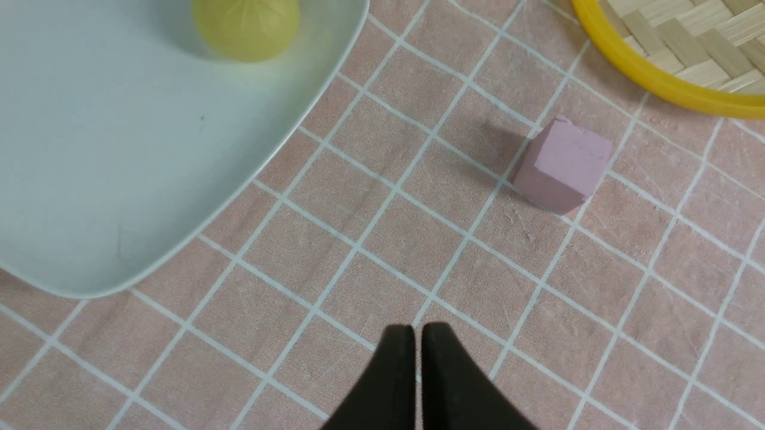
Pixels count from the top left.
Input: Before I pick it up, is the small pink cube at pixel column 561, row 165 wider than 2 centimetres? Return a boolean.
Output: True
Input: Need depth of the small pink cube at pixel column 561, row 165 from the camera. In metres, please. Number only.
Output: 0.285
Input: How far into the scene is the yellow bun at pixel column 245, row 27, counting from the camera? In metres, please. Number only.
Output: 0.278
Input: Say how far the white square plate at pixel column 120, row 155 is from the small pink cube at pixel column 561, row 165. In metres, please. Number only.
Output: 0.234
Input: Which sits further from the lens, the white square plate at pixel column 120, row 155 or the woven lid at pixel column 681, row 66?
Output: woven lid
